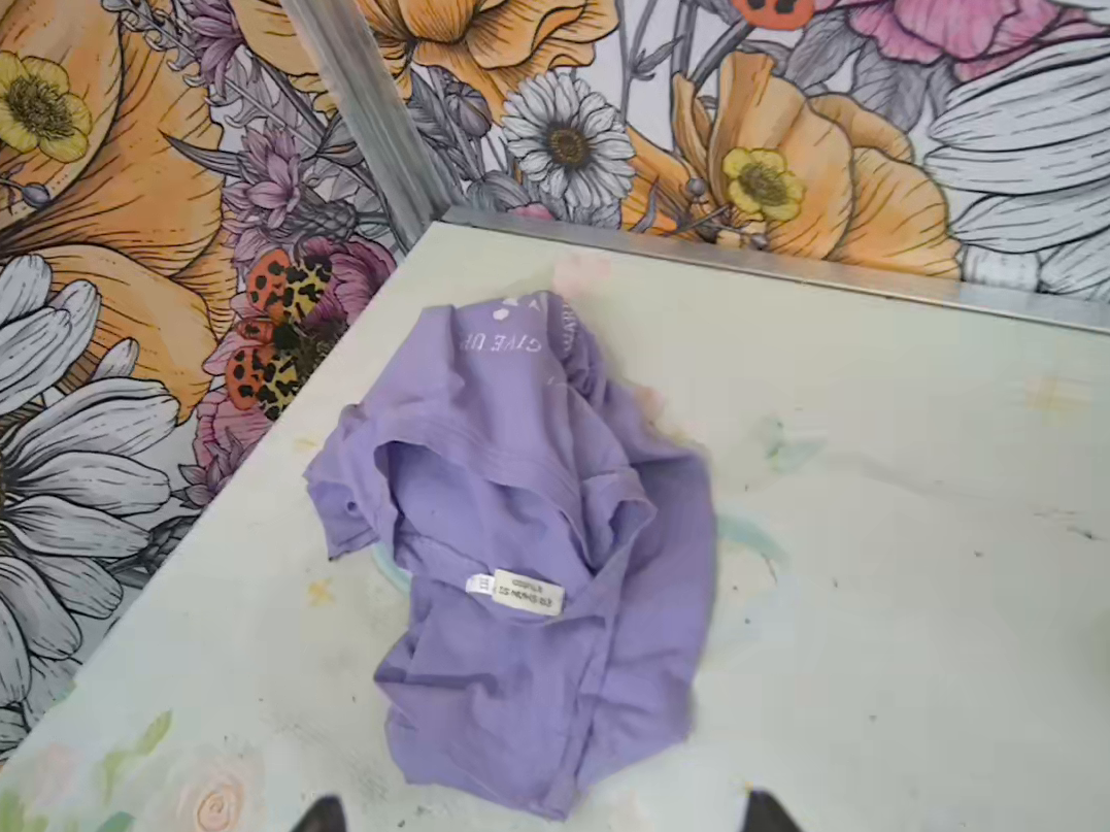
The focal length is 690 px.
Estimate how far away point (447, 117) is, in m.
0.633
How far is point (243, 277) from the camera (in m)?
0.598
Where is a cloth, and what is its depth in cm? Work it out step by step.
Pixel: (515, 534)
Endpoints: (452, 307), (602, 778)
Size in the image = √((602 - 452)² + (778 - 307)²) = 494 px
Physical size ≈ 27.6 cm
Depth = focal length × physical size / size in the image = 690 × 27.6 / 494 = 38.6 cm
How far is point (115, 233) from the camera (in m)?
0.508
